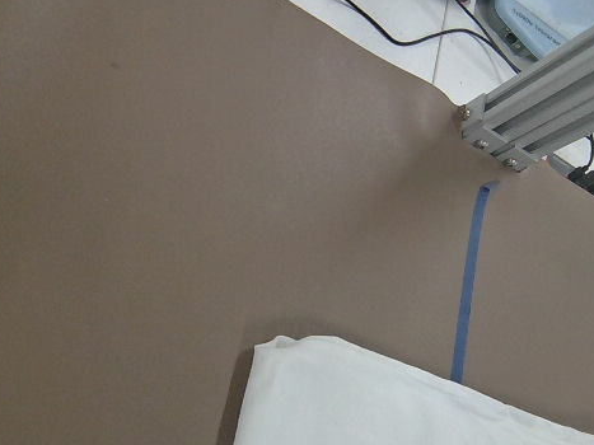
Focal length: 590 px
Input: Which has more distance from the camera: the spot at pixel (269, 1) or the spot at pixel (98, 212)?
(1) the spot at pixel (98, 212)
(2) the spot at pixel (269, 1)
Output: (2) the spot at pixel (269, 1)
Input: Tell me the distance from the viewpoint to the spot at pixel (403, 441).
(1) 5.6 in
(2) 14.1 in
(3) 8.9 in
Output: (2) 14.1 in
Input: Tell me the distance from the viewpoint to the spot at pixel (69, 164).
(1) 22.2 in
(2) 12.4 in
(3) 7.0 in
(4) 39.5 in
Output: (2) 12.4 in
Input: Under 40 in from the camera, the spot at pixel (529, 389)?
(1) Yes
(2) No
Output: (1) Yes
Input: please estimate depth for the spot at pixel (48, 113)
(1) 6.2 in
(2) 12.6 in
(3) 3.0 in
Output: (2) 12.6 in
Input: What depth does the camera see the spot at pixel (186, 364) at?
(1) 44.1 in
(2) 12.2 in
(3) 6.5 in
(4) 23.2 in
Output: (2) 12.2 in
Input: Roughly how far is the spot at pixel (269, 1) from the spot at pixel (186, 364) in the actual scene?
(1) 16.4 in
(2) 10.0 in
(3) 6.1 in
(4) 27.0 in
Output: (2) 10.0 in
